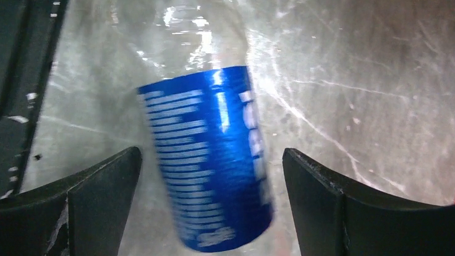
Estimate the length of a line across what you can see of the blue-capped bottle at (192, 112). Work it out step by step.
Physical size ≈ 4.8 cm
Endpoints: (148, 120), (254, 103)
Size in pixels = √((254 − 148)² + (120 − 103)²) = 107 px
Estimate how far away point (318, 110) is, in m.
0.199
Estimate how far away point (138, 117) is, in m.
0.153
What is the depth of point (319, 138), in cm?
20.3
